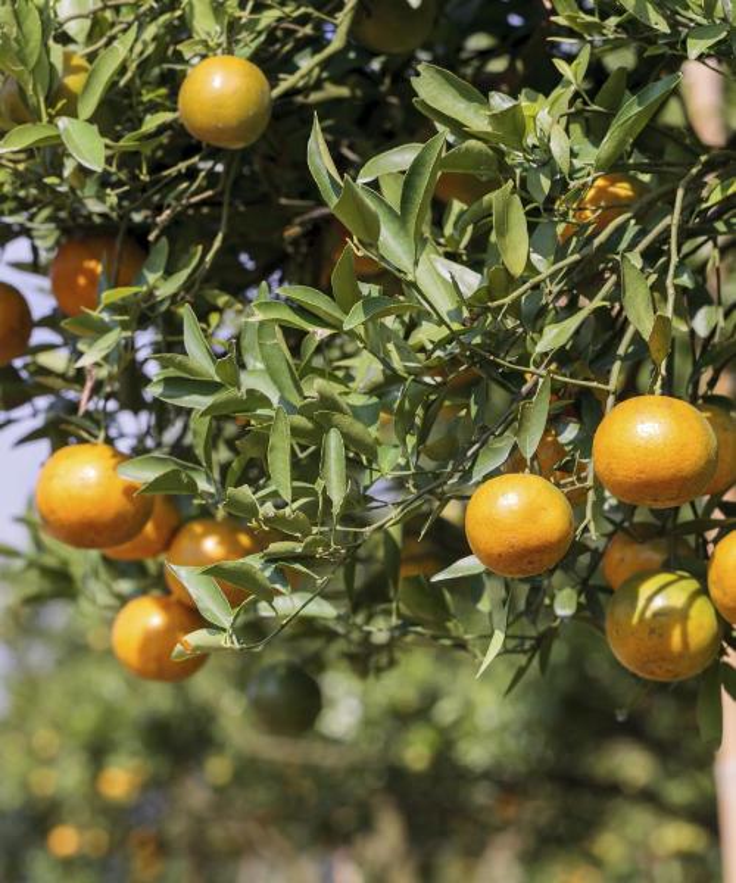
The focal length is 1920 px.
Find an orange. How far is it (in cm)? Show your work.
Location: (655, 452)
Opposite edges: (593, 445), (716, 458)
Size in the image = √((716 − 593)² + (458 − 445)²) = 124 px
Physical size ≈ 6.4 cm
Distance from the camera = focal length × physical size / size in the image = 1920 × 6.4 / 124 = 99.1 cm
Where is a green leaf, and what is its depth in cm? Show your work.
Location: (421, 187)
Opposite edges: (415, 247), (439, 133)
Size in the image = √((439 − 415)² + (247 − 133)²) = 116 px
Physical size ≈ 6.2 cm
Distance from the camera = focal length × physical size / size in the image = 1920 × 6.2 / 116 = 102.6 cm
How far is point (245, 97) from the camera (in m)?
1.186
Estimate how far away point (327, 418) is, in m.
1.063
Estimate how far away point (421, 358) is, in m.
1.078
